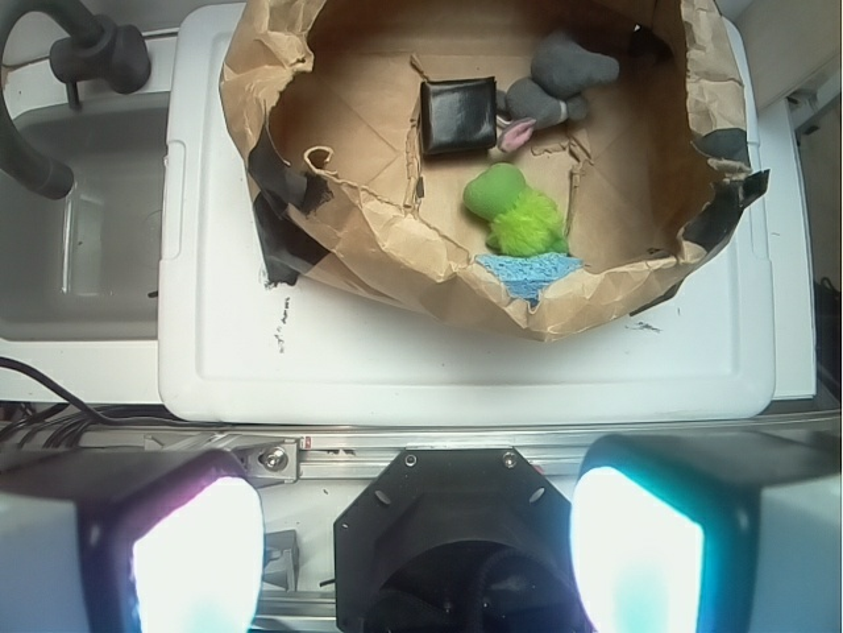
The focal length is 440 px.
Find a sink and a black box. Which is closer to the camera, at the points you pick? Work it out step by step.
Sink: at (74, 224), depth ~ 32.7 cm
Black box: at (457, 114), depth ~ 26.8 cm
Comparison: 26.8 < 32.7
Closer to the camera: black box
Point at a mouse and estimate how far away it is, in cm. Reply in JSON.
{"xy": [560, 83], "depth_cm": 25.4}
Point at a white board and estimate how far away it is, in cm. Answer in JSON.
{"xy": [435, 348], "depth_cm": 28.8}
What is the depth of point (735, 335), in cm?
28.6
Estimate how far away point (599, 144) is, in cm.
28.7
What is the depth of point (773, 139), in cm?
28.5
